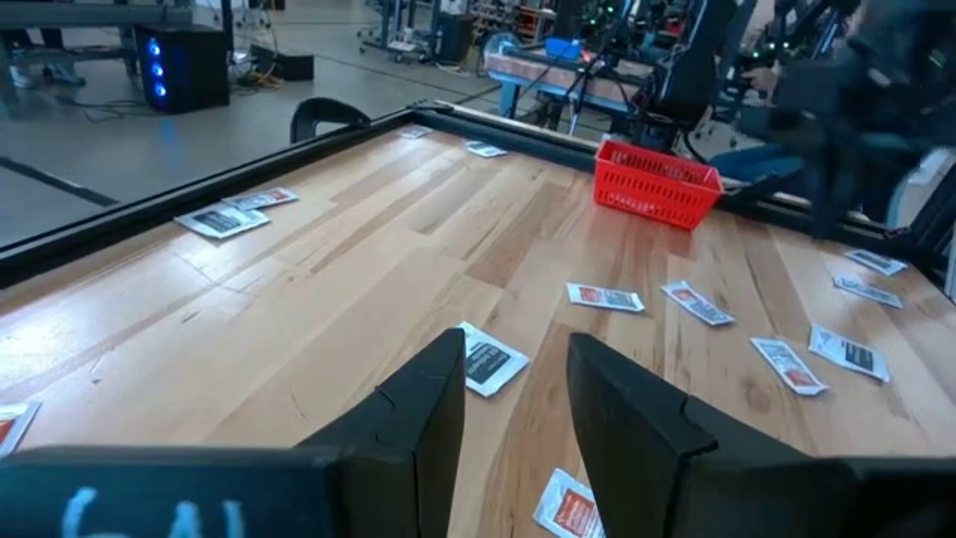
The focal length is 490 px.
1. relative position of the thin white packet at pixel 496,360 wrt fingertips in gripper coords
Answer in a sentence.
The fingertips will meet the thin white packet at pixel 496,360 after a gripper-frame move of 1 millimeter left, 111 millimeters down and 191 millimeters forward.
